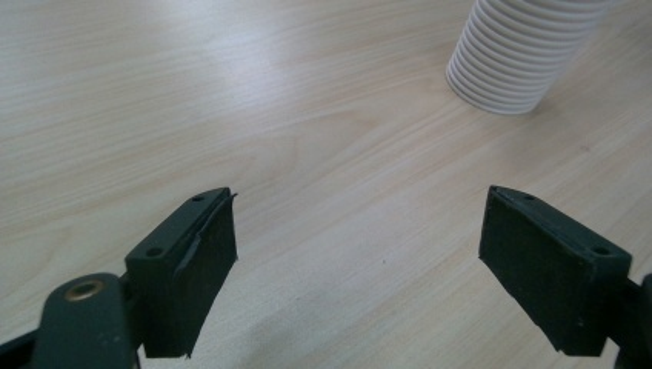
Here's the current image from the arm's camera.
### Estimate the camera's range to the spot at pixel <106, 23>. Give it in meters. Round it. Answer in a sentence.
From where the picture was taken, the spot at pixel <106, 23> is about 0.26 meters away.

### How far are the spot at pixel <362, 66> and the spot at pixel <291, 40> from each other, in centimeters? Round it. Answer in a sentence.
The distance from the spot at pixel <362, 66> to the spot at pixel <291, 40> is 6 centimeters.

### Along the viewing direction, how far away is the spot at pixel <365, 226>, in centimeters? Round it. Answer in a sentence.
From the lens, the spot at pixel <365, 226> is about 18 centimeters away.

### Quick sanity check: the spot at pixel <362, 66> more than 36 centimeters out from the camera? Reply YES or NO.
NO

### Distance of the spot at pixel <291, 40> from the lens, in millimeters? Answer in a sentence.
Along the camera's viewing axis, the spot at pixel <291, 40> is 272 millimeters out.

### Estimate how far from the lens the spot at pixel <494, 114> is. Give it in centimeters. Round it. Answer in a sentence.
Measured from the camera, the spot at pixel <494, 114> is 24 centimeters away.

